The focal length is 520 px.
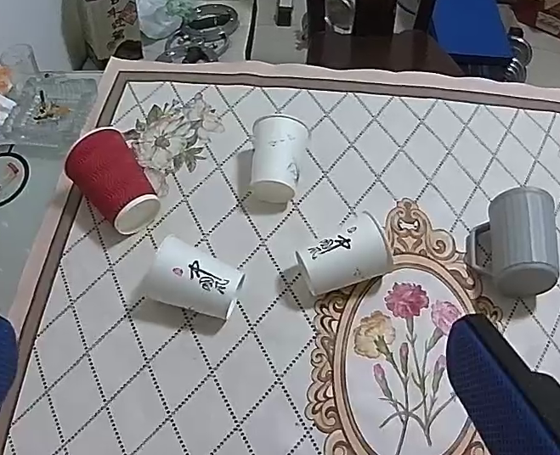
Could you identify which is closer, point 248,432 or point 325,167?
point 248,432

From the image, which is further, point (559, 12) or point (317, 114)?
point (559, 12)

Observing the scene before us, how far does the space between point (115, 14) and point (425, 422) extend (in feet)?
3.341

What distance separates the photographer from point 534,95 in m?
0.726

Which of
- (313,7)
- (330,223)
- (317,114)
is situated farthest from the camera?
(313,7)

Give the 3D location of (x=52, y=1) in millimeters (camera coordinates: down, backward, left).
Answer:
(-489, -987, 495)

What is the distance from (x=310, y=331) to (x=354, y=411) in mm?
96

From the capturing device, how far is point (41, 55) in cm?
98.5

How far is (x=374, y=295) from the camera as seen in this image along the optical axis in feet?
1.815

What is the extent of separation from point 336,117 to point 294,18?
55.79 inches

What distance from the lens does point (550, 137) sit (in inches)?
26.82

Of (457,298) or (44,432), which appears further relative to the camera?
(457,298)

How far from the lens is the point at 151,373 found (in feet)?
1.647

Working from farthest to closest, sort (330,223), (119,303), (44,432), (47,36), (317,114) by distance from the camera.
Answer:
(47,36)
(317,114)
(330,223)
(119,303)
(44,432)

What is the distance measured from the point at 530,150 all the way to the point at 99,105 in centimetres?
61.4

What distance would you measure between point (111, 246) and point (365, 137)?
0.349m

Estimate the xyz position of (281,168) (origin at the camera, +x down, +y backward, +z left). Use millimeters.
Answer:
(-65, -579, -2)

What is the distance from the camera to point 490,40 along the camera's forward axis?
1.593 metres

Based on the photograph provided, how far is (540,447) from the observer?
82 mm

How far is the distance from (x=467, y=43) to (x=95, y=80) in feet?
4.266

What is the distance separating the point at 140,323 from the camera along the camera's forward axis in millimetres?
530

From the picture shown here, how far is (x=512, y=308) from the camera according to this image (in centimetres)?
54.2

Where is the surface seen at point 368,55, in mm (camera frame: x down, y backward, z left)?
(-434, -1276, -233)
